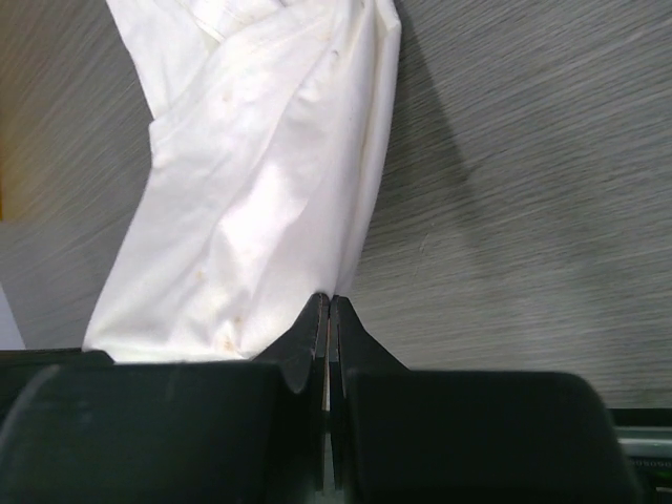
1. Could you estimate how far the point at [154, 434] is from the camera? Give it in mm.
Roughly 31 mm.
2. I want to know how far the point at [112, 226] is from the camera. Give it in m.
It's 0.456 m away.
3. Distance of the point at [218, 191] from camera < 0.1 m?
no
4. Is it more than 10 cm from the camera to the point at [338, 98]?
yes
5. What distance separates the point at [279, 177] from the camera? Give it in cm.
Its depth is about 22.8 cm.
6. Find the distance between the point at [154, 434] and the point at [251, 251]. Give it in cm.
Best guess: 20.3 cm.
